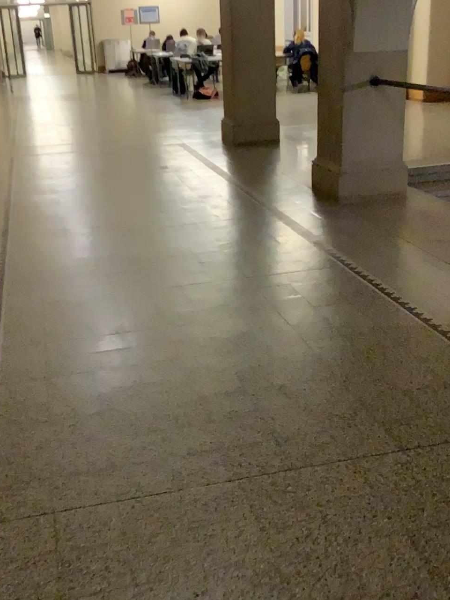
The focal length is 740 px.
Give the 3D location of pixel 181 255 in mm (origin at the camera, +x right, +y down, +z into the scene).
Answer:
(-289, -295, 4902)

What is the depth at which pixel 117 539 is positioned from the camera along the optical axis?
2.20 m

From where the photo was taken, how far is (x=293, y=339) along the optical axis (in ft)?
11.5

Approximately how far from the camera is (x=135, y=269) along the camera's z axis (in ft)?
15.2

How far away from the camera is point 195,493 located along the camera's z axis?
7.88 ft

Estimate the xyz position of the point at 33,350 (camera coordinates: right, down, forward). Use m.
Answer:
(-0.91, 0.24, 3.53)

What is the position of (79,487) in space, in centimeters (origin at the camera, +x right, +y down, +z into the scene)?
(-49, 62, 247)

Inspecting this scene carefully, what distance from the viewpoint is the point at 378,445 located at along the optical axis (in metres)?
2.63

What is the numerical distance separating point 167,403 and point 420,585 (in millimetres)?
1301

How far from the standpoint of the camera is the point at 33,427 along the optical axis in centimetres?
285

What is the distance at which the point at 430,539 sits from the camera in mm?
2146

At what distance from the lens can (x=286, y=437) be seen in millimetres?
2702

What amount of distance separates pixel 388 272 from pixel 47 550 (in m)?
2.79

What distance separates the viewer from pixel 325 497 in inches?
92.8
